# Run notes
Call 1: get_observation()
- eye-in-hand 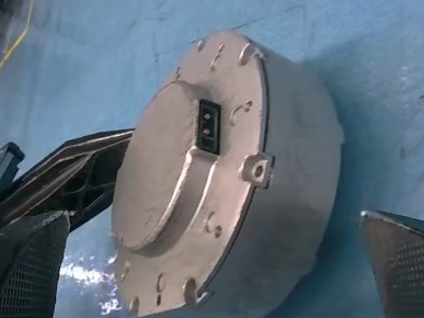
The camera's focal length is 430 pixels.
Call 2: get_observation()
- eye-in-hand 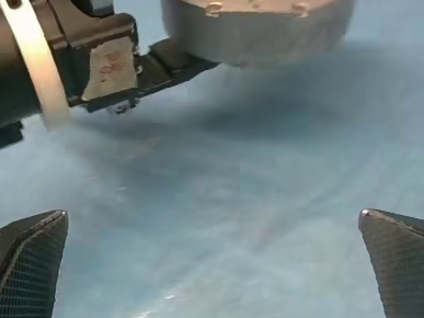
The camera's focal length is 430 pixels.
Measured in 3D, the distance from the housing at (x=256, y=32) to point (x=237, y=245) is 9.0 centimetres.
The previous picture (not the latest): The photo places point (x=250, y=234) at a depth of 10.7 centimetres.
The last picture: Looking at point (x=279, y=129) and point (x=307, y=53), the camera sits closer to point (x=307, y=53).
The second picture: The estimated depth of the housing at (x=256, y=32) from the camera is 17.3 centimetres.
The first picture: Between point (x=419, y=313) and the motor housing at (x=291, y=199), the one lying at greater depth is the motor housing at (x=291, y=199).
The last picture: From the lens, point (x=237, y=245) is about 19.2 centimetres away.
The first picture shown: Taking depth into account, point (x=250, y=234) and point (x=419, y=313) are 3.9 centimetres apart.
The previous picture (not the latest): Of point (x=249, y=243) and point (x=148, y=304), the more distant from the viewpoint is point (x=148, y=304).
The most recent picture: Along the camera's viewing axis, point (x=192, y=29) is 18.0 centimetres out.
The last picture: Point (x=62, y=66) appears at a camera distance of 15.9 centimetres.
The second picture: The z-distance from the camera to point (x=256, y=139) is 23.2 centimetres.
